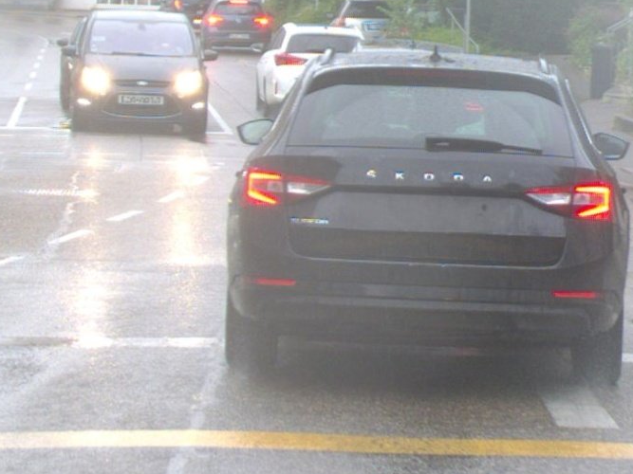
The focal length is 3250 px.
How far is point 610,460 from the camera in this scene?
12043 mm

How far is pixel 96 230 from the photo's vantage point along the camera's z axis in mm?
24668

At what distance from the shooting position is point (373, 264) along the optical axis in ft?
43.6

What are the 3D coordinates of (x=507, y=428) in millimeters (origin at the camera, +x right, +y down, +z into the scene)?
(766, 767, 13055)

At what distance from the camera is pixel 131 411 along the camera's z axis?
1319 centimetres

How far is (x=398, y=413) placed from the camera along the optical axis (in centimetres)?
1323

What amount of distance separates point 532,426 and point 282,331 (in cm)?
110

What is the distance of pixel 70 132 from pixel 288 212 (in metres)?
28.2

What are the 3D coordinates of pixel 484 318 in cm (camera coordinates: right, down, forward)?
(68, 33, 1325)

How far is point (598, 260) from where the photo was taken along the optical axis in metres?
13.3

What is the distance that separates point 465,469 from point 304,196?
1.33 metres

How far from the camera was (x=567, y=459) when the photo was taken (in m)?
12.1

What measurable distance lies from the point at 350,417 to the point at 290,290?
610 mm

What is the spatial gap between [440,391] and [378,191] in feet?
2.81

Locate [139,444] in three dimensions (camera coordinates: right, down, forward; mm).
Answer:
(-659, 772, 12264)

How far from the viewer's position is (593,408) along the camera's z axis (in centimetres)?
1379

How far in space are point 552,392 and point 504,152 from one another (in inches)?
40.4

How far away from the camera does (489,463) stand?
1198cm
